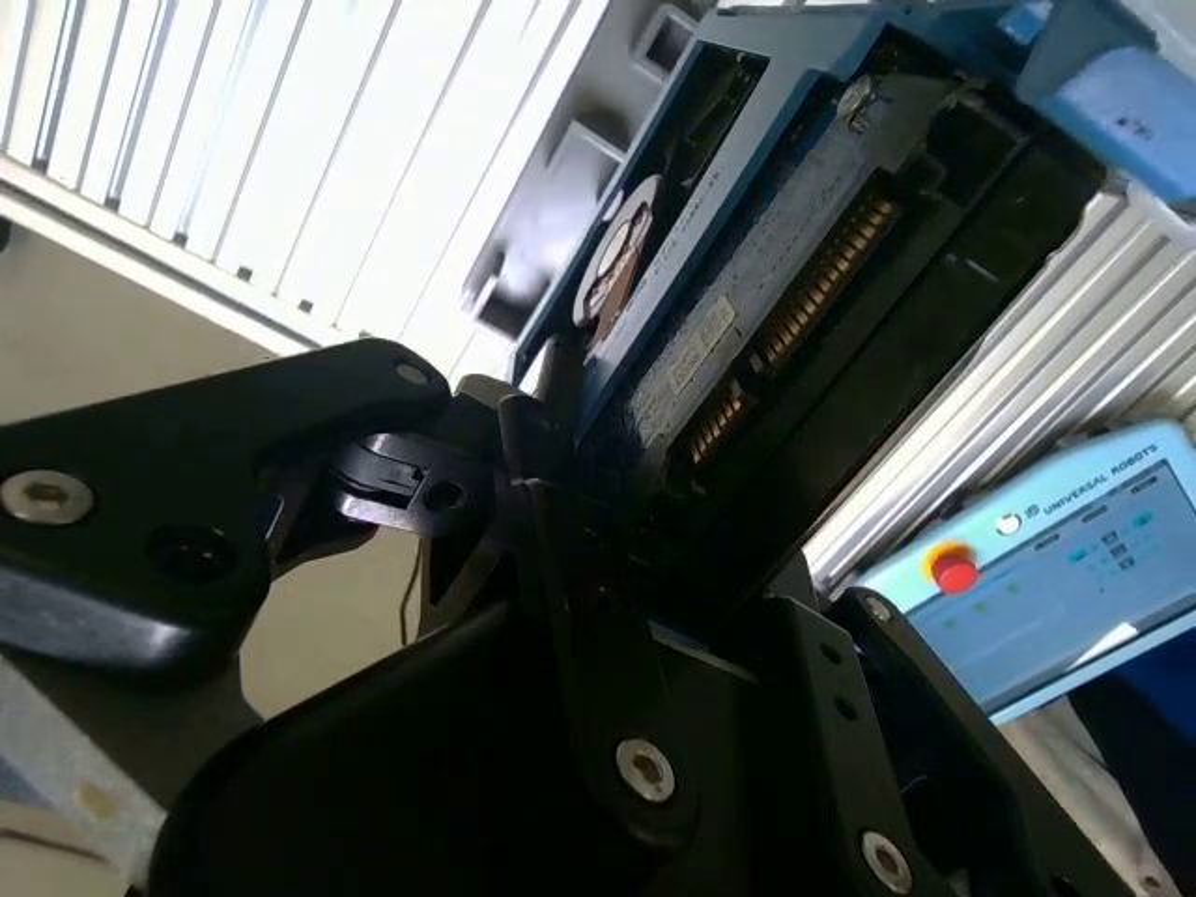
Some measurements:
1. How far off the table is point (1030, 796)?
40cm
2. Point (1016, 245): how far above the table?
37cm
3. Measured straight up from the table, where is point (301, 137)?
0cm
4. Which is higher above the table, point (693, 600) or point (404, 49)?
point (693, 600)
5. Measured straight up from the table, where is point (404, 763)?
41cm
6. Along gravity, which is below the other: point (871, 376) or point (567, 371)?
point (567, 371)
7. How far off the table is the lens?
45cm
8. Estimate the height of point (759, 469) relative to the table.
37cm
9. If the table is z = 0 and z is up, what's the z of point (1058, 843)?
40cm
